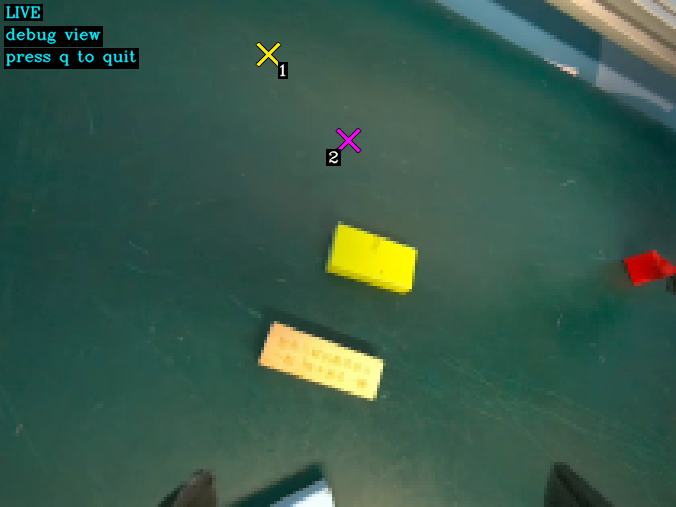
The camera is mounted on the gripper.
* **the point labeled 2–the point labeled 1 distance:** 83 millimeters
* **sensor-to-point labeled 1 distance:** 262 millimeters
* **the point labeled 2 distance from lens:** 257 millimeters
